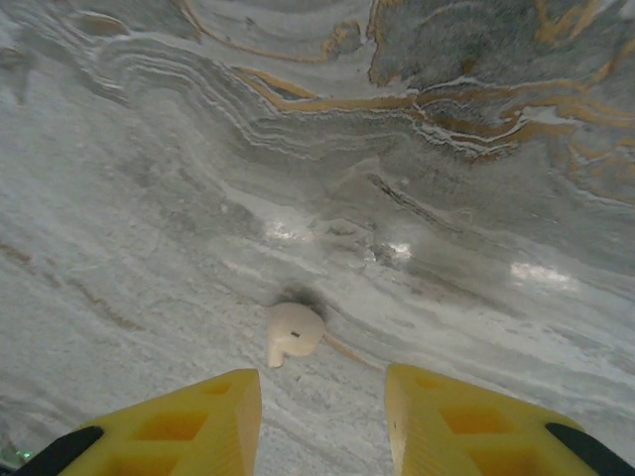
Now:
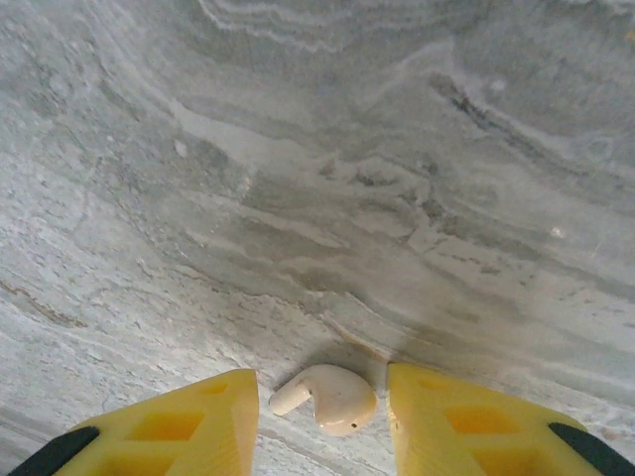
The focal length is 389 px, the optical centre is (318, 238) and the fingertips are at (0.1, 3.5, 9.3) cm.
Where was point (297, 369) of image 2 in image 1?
[293, 365]
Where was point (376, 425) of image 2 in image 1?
[353, 414]
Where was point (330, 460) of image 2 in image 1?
[320, 448]
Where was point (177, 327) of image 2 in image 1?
[210, 331]
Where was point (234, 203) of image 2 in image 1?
[255, 243]
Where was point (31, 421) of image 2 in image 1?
[81, 415]
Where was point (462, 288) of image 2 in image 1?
[401, 303]
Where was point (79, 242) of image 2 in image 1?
[150, 266]
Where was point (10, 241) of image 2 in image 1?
[101, 264]
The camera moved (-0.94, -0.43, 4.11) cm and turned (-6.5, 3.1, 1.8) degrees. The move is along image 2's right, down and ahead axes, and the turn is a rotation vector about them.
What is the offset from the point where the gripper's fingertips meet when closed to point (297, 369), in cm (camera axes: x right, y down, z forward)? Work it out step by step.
In image 1: (293, 365)
Lens distortion: small
Without the rotation = (293, 365) rotated by (6.5, -3.1, -1.8) degrees = (276, 319)
Shift in y = 319 − 369 = -50 px
Pixels from centre = 319 − 238 = 81 px
Depth = (focal length × move down − pixels from centre × move ahead) / shift = (389 × (-0.43) − 81 × 4.11) / (-50) = (-167.27 − 332.91) / (-50) = -500.18 / (-50) = 10.0 cm
Right of the camera = (x − centre x) × depth / focal length = (297 − 318) × 10.0 / 389 = -0.5 cm
Down from the camera = (y − centre y) × depth / focal length = (369 − 238) × 10.0 / 389 = 3.4 cm
From the fingertips = (right, down, depth) − fingertips = (-0.5, 3.4, 10.0) − (0.1, 3.5, 9.3) = (-0.6, -0.1, 0.7) cm
Between the fingers? maybe
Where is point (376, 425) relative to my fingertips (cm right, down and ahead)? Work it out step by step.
In image 1: (353, 414)
Lens distortion: small
Without the rotation = (353, 414) rotated by (6.5, -3.1, -1.8) degrees = (335, 362)
Shift in y = 362 − 425 = -63 px
Pixels from centre = 362 − 238 = 124 px
Depth = (focal length × move down − pixels from centre × move ahead) / shift = (389 × (-0.43) − 124 × 4.11) / (-63) = (-167.27 − 509.64) / (-63) = -676.91 / (-63) = 10.7 cm
Right of the camera = (x − centre x) × depth / focal length = (376 − 318) × 10.7 / 389 = 1.6 cm
Down from the camera = (y − centre y) × depth / focal length = (425 − 238) × 10.7 / 389 = 5.1 cm
From the fingertips = (right, down, depth) − fingertips = (1.6, 5.1, 10.7) − (0.1, 3.5, 9.3) = (1.5, 1.6, 1.4) cm
Between the fingers? no
